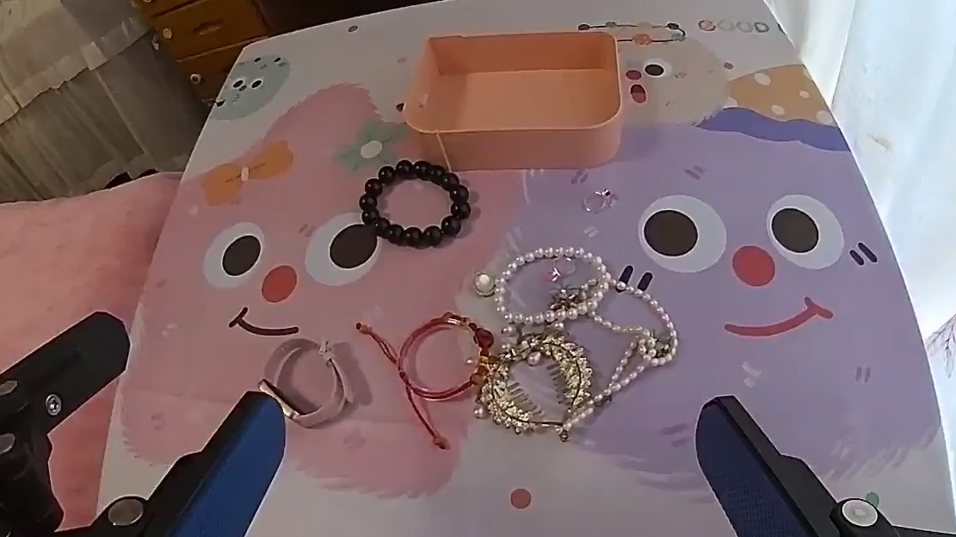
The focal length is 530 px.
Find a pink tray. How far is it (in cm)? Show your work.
Pixel: (502, 101)
Edges: (405, 105), (622, 98)
Size in pixels = √((622 − 405)² + (105 − 98)²) = 217 px
Actual size ≈ 21.9 cm
Distance from the camera = focal length × actual size / size in pixels = 530 × 21.9 / 217 = 53.5 cm
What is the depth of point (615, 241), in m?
0.44
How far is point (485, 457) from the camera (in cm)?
36.3
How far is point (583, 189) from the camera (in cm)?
46.6
